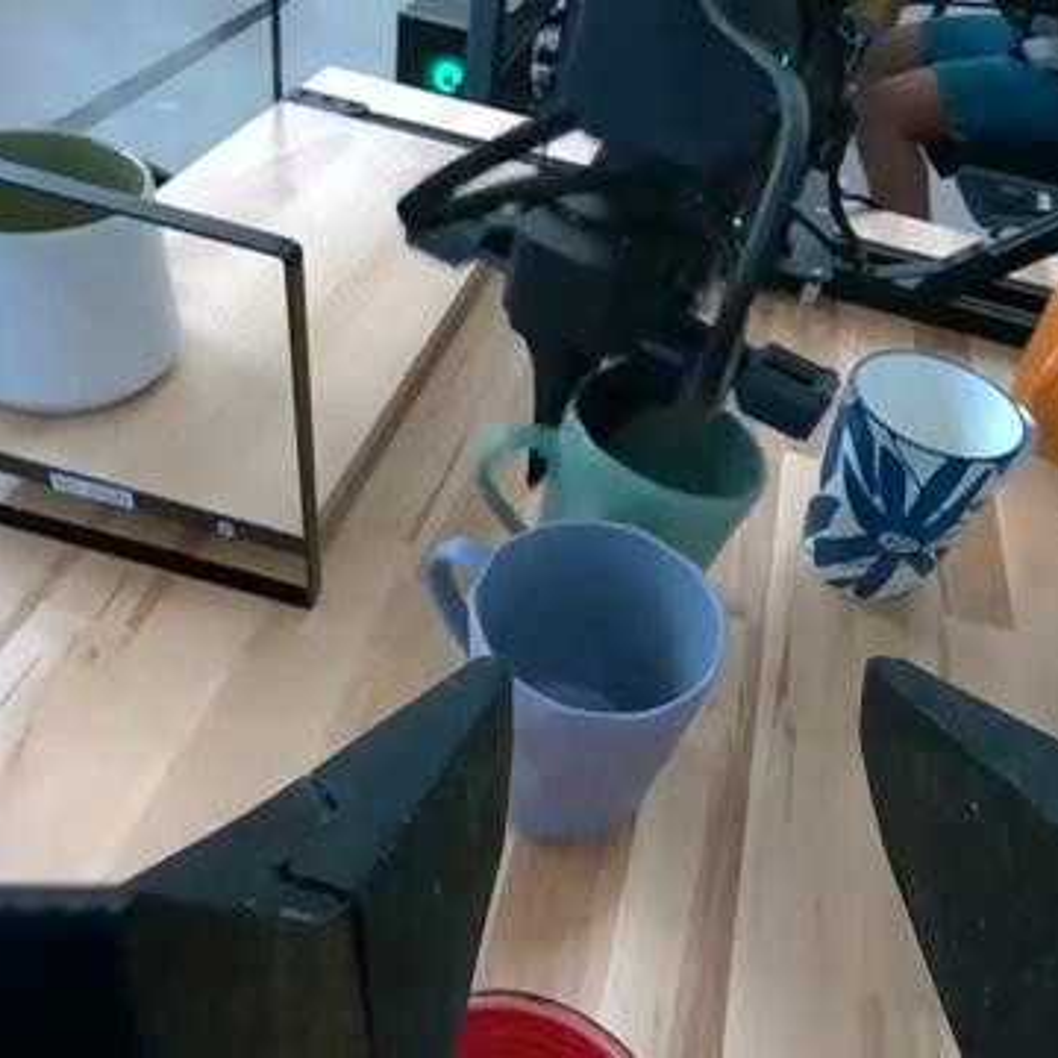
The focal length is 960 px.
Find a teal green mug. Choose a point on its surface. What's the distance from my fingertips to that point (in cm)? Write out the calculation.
Where the fingertips would meet: pixel (703, 702), depth ≈ 11.0 cm
Teal green mug: pixel (689, 451), depth ≈ 39.8 cm
Forward = object depth - fingertip depth = 39.8 - 11.0 = 28.8 cm
Right of the fingertips ≈ 2.1 cm
Down from the fingertips ≈ -5.5 cm
Straight-line distance = √(forward² + right² + down²) = √(28.8² + 2.1² + (-5.5)²) = 29.4 cm
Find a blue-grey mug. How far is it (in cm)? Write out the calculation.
Position in the image: (586, 603)
Opposite edges: (548, 523), (644, 794)
Apparent span = √((644 - 548)² + (794 - 523)²) = 288 px
True span ≈ 10.5 cm
Distance = focal length × true span / apparent span = 960 × 10.5 / 288 = 35.0 cm
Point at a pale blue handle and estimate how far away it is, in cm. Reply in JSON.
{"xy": [462, 556], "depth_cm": 35.1}
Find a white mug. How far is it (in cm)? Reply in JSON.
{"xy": [42, 295], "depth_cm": 37.0}
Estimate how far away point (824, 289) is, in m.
0.722
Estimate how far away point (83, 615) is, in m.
0.401
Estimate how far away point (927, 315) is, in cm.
71.9
